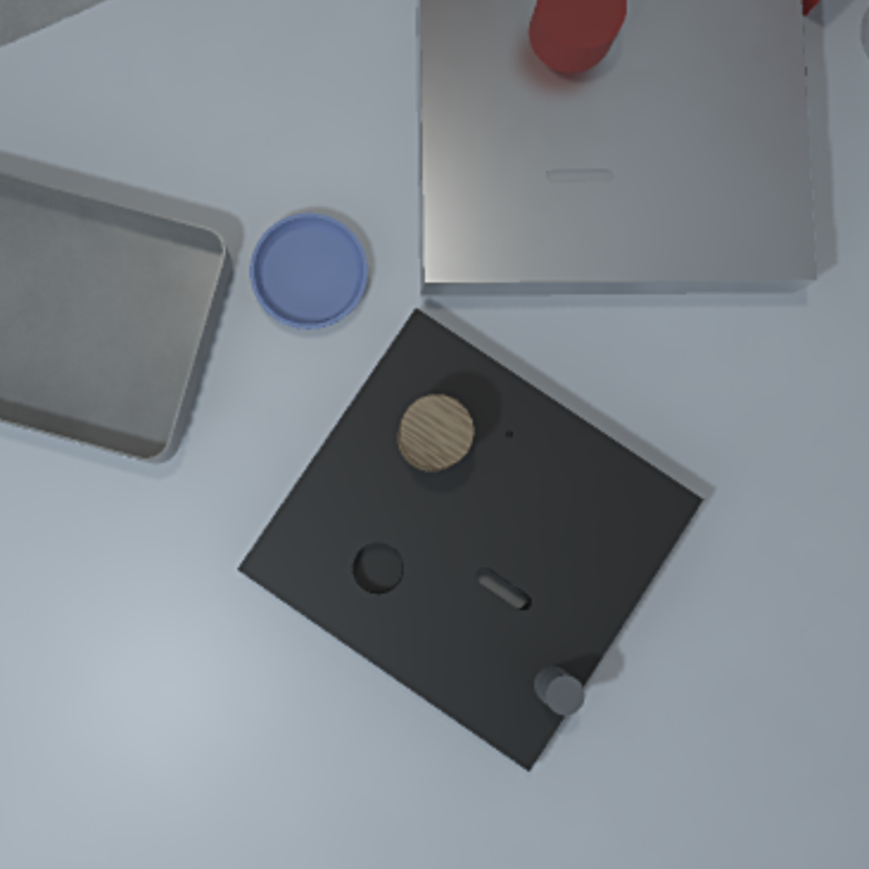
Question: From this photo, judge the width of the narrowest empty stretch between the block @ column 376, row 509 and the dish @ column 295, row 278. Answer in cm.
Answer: 3cm

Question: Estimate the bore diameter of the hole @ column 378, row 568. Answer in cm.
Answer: 3cm

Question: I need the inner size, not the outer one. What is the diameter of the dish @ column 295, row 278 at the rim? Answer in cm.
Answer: 6cm

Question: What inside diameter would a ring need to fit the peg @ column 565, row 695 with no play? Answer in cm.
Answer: 2cm

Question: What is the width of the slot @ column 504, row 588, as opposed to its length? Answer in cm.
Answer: 1cm

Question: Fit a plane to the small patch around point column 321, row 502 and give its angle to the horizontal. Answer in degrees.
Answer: 0 degrees

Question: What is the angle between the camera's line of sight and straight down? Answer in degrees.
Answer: 6 degrees

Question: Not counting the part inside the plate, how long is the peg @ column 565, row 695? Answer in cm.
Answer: 4cm

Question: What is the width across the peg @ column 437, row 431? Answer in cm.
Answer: 4cm

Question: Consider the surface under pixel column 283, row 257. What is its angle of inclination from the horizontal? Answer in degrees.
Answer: 1 degree

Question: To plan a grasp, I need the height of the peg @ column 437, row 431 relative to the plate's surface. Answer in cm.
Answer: 5cm

